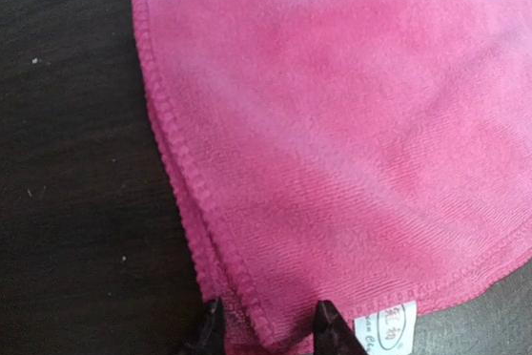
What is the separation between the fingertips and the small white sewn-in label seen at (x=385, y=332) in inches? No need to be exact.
2 inches.
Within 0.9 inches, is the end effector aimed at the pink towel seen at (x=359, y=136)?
No
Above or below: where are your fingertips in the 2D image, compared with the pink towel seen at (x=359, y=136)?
Below.
